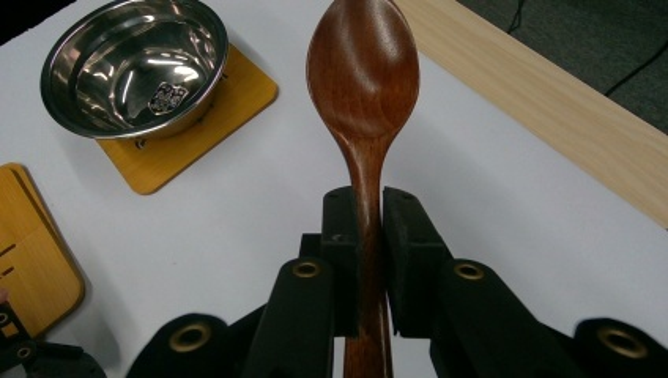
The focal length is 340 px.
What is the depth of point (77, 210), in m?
0.26
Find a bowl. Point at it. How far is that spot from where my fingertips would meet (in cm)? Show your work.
Where the fingertips would meet: pixel (360, 209), depth ≈ 11.2 cm
Bowl: pixel (136, 62), depth ≈ 28.9 cm
Ahead = object depth - fingertip depth = 28.9 - 11.2 = 17.7 cm
Right of the fingertips ≈ -17.6 cm
Down from the fingertips ≈ -11.4 cm
Straight-line distance = √(ahead² + right² + down²) = √(17.7² + (-17.6)² + (-11.4)²) = 27.4 cm
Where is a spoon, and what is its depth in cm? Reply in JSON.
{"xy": [363, 68], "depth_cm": 9.9}
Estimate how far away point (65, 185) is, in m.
0.27
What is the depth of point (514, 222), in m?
0.24
